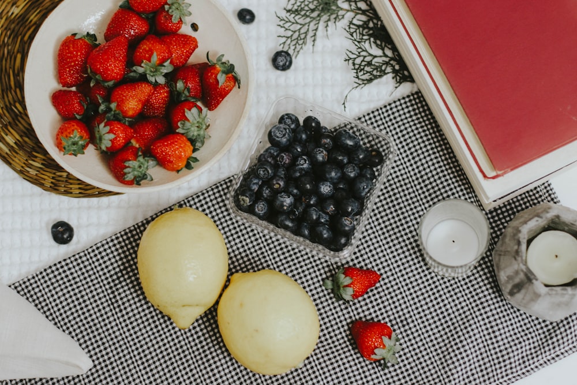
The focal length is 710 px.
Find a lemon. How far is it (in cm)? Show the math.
Pixel: (182, 264)
Edge pixels: (182, 208), (182, 328)
Span in pixels = 328 − 208 = 120 px
Real span ≈ 8.9 cm
Distance = focal length × real span ÷ span in pixels = 710 × 8.9 ÷ 120 = 52.7 cm
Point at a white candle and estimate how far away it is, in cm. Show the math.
Pixel: (453, 243)
Edge pixels: (427, 237), (478, 248)
Span in pixels = √((478 − 427)² + (248 − 237)²) = 52 px
Real span ≈ 4.2 cm
Distance = focal length × real span ÷ span in pixels = 710 × 4.2 ÷ 52 = 57.3 cm
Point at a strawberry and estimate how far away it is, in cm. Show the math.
Pixel: (218, 81)
Edge pixels: (209, 110), (224, 55)
Span in pixels = √((224 − 209)² + (110 − 55)²) = 57 px
Real span ≈ 4.2 cm
Distance = focal length × real span ÷ span in pixels = 710 × 4.2 ÷ 57 = 52.3 cm
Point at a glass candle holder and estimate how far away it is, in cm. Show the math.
Pixel: (453, 236)
Edge pixels: (447, 276), (460, 199)
Span in pixels = √((460 − 447)² + (276 − 199)²) = 78 px
Real span ≈ 6.2 cm
Distance = focal length × real span ÷ span in pixels = 710 × 6.2 ÷ 78 = 56.4 cm
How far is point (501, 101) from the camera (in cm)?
54.0
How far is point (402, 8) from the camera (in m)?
0.553
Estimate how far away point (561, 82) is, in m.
0.535
